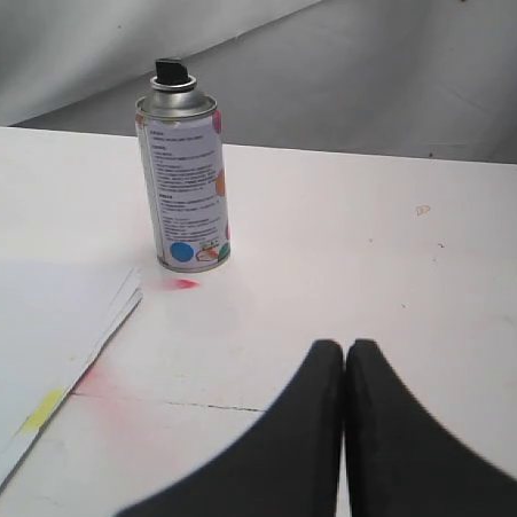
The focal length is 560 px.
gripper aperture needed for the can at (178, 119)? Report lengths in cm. around 5.8 centimetres
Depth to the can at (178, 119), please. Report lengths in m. around 0.398 metres
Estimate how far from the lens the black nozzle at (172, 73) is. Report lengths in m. around 0.402 metres
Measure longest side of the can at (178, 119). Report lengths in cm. around 16.3 centimetres
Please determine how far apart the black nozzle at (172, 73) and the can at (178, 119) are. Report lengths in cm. around 3.4 centimetres
